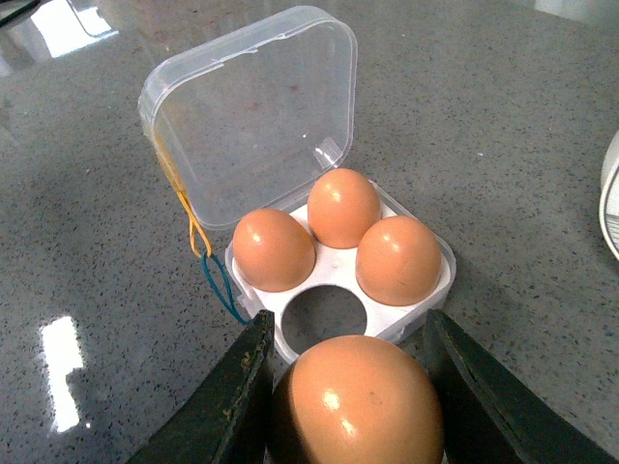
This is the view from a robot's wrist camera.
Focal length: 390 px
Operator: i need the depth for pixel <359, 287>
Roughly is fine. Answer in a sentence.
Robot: From the lens, pixel <359, 287> is about 8 in away.
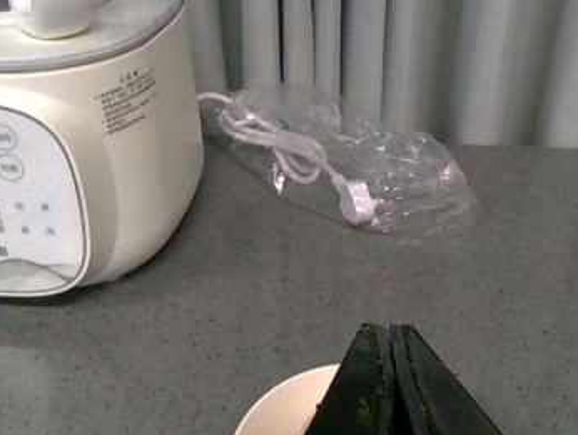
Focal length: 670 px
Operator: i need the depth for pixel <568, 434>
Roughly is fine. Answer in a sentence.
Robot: From the lens, pixel <568, 434> is about 14 in away.
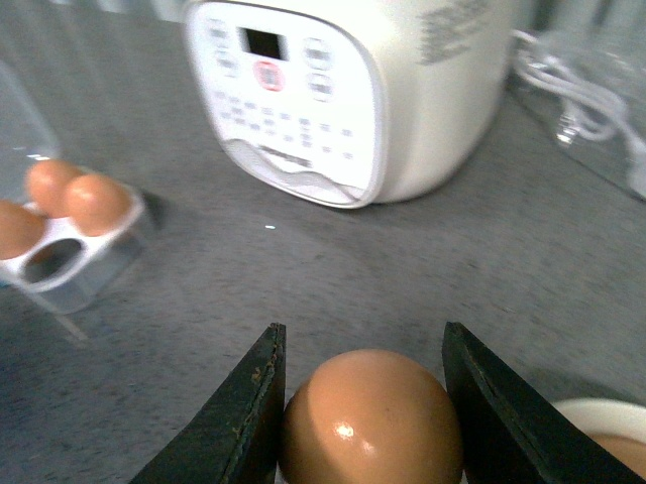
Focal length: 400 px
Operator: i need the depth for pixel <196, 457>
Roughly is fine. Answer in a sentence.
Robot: From the lens, pixel <196, 457> is about 2 in away.
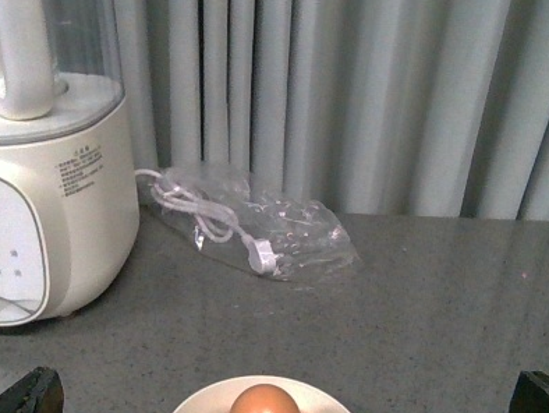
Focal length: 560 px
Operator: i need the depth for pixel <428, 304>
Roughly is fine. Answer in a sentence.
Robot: From the lens, pixel <428, 304> is about 20 in away.
